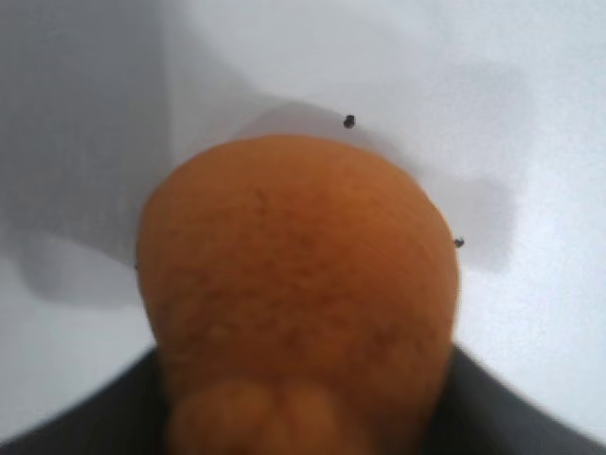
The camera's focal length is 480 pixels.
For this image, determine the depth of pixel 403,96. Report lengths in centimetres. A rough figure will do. It's about 11 cm away.
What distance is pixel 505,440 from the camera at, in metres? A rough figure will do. The camera is 0.07 m from pixel 505,440.
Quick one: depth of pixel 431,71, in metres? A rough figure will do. Depth: 0.11 m.
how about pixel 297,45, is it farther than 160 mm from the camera no
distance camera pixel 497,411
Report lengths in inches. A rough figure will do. It's about 3 in away.
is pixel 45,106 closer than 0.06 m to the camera no
